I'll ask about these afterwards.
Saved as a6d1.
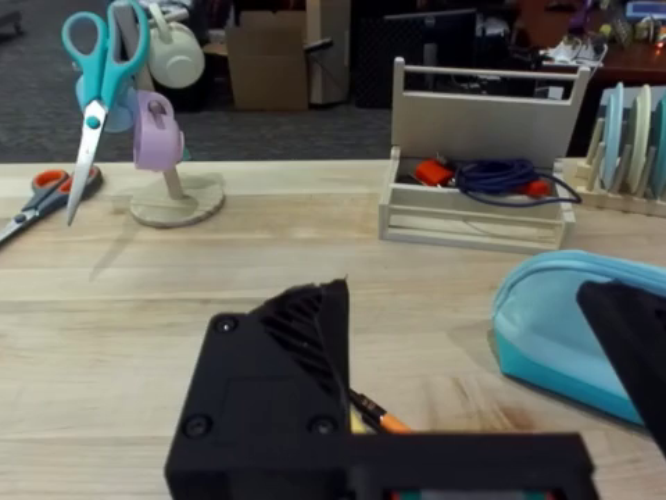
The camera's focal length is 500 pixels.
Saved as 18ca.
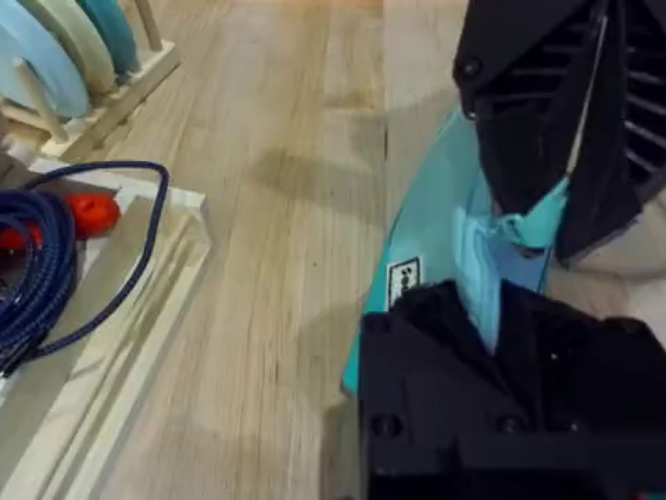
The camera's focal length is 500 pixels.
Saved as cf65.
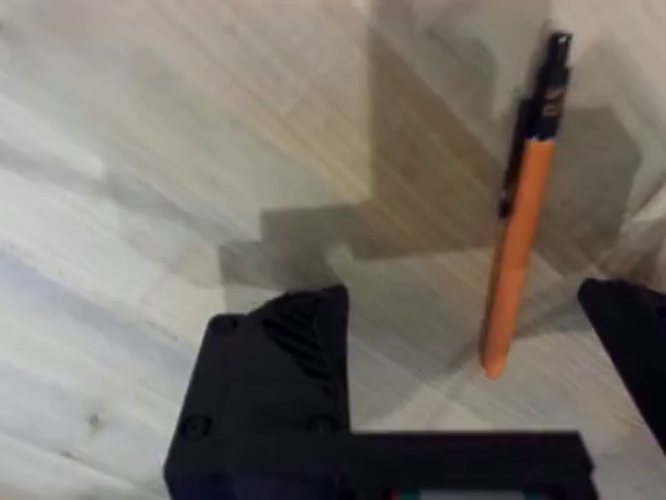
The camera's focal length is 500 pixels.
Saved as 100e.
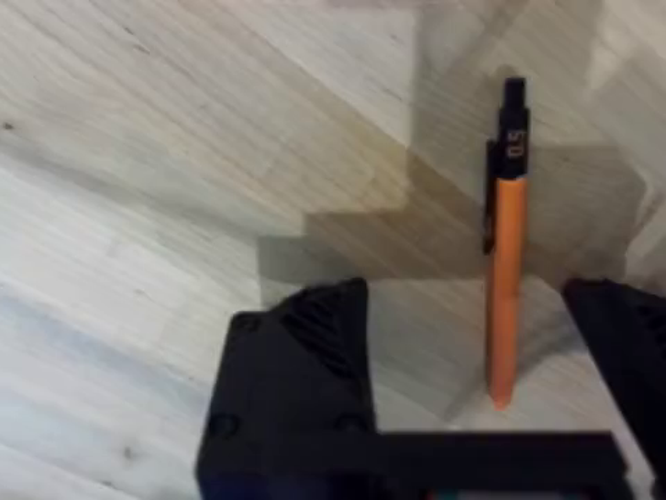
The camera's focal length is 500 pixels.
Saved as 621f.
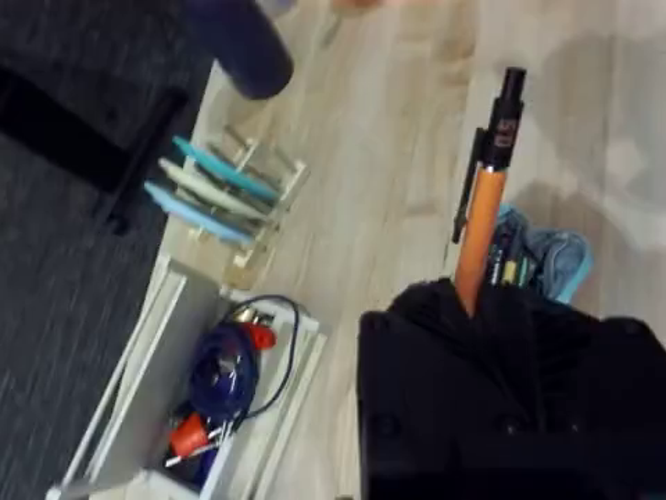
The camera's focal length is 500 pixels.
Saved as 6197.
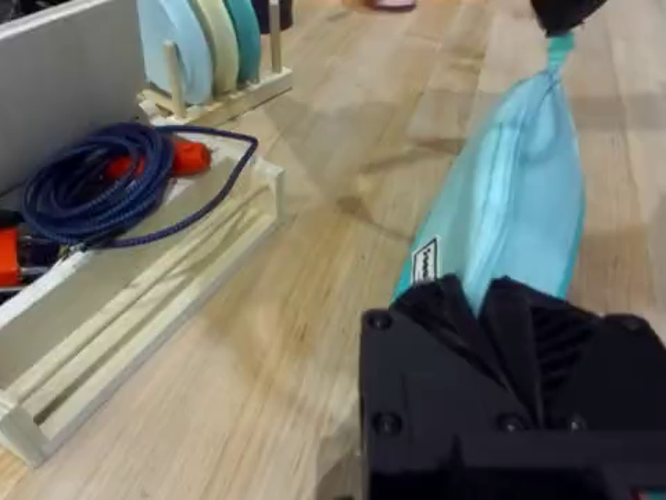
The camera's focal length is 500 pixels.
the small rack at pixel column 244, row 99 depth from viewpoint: 40.6 cm
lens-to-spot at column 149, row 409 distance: 23.1 cm
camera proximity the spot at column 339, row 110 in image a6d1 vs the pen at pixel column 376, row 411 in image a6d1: the pen at pixel column 376, row 411 in image a6d1
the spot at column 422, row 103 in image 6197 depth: 44.6 cm
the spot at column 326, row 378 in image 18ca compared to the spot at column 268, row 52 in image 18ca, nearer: the spot at column 326, row 378 in image 18ca
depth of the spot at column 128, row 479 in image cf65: 25.1 cm
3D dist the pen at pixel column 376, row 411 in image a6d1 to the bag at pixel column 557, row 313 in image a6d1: 13.7 cm
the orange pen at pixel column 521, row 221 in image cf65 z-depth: 18.6 cm
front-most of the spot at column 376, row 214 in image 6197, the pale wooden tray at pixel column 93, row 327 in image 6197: the pale wooden tray at pixel column 93, row 327 in image 6197
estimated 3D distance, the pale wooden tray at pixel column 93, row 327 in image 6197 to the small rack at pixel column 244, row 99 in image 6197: 22.7 cm
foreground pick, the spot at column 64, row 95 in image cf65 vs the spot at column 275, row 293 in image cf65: the spot at column 64, row 95 in image cf65
